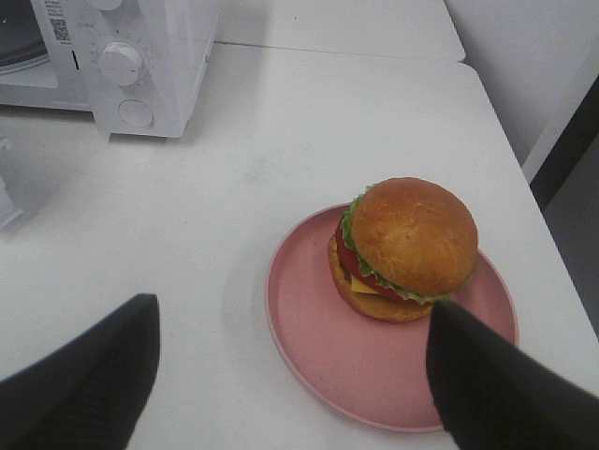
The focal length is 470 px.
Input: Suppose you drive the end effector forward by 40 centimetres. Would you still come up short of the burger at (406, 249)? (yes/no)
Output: No
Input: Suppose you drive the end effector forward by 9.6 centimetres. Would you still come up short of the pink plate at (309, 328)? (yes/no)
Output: Yes
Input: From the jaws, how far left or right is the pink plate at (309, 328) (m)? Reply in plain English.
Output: The arm's lateral step to align the jaws with the pink plate at (309, 328) is 0.011 metres right.
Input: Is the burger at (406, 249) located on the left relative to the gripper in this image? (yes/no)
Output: No
